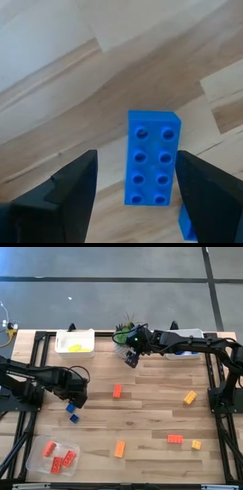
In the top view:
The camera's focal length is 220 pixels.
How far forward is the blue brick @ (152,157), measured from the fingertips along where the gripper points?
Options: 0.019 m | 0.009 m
0.019 m
